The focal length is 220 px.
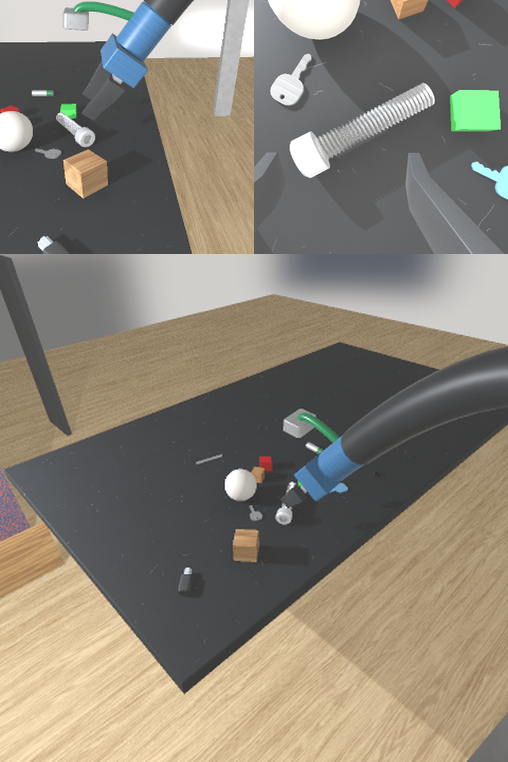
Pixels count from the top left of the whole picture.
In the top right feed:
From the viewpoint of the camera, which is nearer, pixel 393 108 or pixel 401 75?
pixel 393 108

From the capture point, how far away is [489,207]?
0.626 feet

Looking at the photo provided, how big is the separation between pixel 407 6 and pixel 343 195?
0.164 m

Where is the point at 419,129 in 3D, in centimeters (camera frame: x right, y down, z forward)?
(3.3, 0.3, 19.3)

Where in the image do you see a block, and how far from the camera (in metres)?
[475,110], 0.179 metres

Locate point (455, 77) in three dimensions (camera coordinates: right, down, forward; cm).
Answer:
(6.6, -4.4, 20.1)

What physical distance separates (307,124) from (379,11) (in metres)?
0.118

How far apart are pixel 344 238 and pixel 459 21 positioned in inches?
8.36

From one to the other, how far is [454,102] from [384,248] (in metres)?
0.132

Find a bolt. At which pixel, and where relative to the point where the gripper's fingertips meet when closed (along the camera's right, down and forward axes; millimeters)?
(386, 115), offset (24, -32, 44)

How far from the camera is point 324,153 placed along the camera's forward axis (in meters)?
0.163

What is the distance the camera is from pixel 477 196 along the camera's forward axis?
0.626 feet

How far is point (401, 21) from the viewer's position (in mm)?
202

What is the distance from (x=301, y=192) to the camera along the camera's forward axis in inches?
7.04

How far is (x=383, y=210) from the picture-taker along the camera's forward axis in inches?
7.20

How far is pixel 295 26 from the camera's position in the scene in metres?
0.153

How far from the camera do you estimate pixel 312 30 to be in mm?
155

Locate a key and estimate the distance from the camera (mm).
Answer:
(290,84), 184 mm
